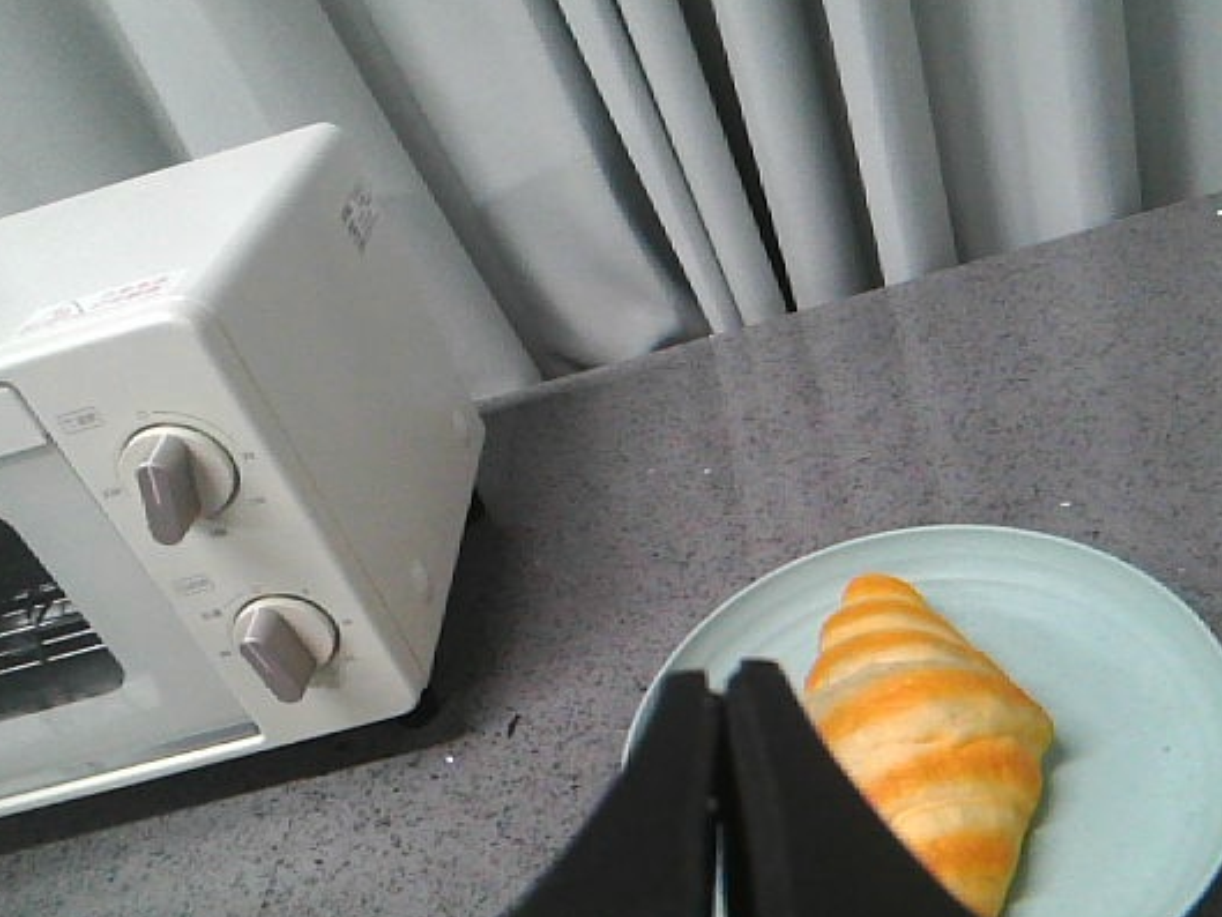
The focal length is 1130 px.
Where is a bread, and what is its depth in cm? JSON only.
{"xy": [932, 740], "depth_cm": 33.3}
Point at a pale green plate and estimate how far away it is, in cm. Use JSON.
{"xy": [1139, 701], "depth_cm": 37.3}
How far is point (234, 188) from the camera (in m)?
0.46
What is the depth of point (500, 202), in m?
0.69
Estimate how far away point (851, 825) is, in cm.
8.2
